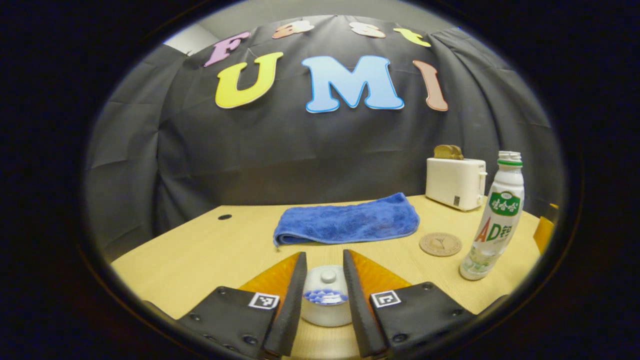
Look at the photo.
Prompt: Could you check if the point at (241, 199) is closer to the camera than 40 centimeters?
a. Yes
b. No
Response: b.

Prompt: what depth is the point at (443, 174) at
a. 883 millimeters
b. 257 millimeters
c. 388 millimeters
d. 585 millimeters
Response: c.

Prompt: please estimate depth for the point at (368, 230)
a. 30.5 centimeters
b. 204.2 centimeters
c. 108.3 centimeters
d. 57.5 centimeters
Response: a.

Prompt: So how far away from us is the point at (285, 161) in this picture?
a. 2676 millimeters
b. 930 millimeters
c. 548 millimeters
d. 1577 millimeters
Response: c.

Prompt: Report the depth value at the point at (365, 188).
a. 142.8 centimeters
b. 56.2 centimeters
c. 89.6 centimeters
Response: b.

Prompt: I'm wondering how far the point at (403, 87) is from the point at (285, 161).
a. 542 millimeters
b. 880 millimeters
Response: a.

